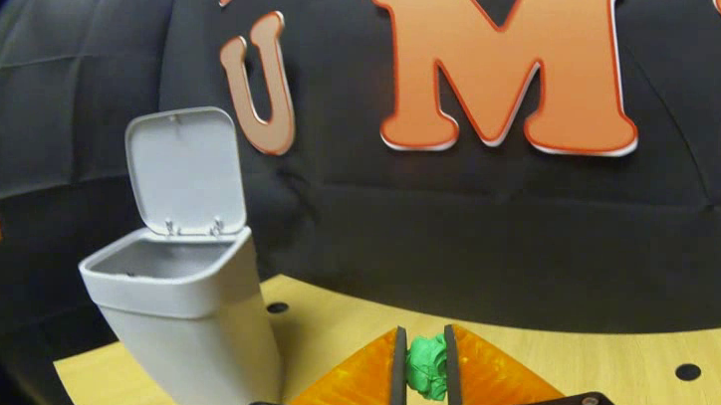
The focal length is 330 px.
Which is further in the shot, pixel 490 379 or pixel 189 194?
pixel 189 194

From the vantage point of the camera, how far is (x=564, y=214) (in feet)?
1.23

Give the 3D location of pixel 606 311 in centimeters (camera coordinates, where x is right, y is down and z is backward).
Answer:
(40.8, 22.4, -39.4)

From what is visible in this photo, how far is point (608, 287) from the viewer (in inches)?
14.81

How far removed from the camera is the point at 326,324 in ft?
1.96

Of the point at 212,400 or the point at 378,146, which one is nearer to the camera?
the point at 212,400

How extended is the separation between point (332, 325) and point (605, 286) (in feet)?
1.66

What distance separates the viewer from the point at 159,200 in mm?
440

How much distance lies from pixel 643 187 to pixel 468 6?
37.2 cm

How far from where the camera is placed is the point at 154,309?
0.25 metres

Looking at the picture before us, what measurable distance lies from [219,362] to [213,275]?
125 millimetres

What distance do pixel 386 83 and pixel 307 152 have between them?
219mm

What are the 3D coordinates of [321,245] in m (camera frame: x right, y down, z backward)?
(-0.085, 0.103, -0.671)

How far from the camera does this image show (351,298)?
702 mm

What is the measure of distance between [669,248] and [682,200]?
3.48 inches

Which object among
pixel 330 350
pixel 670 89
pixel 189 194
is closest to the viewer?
pixel 670 89

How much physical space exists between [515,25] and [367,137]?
0.30m

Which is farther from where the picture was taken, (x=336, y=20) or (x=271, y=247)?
(x=271, y=247)

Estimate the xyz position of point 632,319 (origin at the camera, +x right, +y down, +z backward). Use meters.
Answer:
(0.461, 0.248, -0.369)

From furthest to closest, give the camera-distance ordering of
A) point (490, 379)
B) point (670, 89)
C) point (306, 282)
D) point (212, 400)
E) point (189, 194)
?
point (306, 282) → point (189, 194) → point (212, 400) → point (670, 89) → point (490, 379)

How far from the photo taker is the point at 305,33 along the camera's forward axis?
50.9 cm

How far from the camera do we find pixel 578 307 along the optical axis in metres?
0.42

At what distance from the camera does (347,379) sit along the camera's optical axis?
9.7 cm
